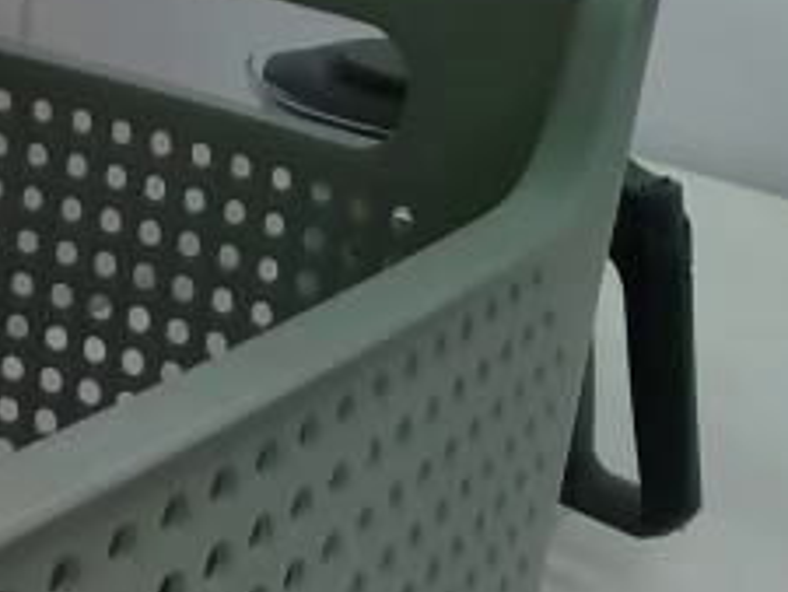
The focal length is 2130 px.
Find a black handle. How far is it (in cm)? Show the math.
Position in the image: (653, 506)
Edge pixels: (624, 531), (685, 221)
Size in the image = √((685 − 624)² + (531 − 221)²) = 316 px
Physical size ≈ 8.2 cm
Depth = focal length × physical size ÷ size in the image = 2130 × 8.2 ÷ 316 = 55.3 cm
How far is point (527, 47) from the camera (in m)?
0.415
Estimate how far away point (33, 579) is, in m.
0.222
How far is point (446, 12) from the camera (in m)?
0.423
